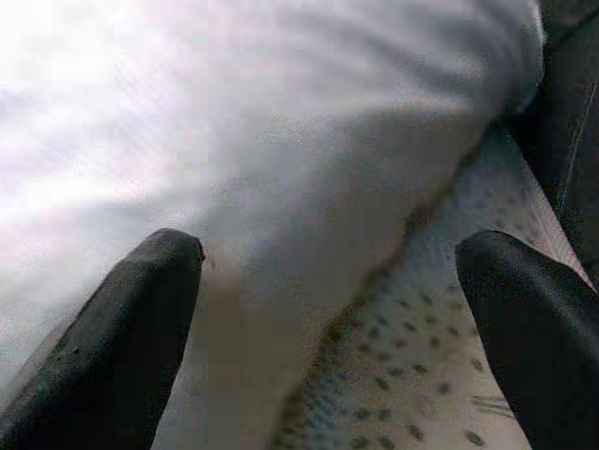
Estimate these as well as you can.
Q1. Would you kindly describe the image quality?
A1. Blurry and grainy, with bright overexposed areas

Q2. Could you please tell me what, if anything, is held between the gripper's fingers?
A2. Nothing appears to be gripped, as the fingers are open over the soft, fabric-like surfaces.

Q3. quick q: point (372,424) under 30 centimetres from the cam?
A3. yes

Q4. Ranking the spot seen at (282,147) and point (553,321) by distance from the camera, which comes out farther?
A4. the spot seen at (282,147)

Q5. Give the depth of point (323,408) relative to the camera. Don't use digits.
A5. eighteen centimetres

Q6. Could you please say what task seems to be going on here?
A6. Possibly handling soft fabric items

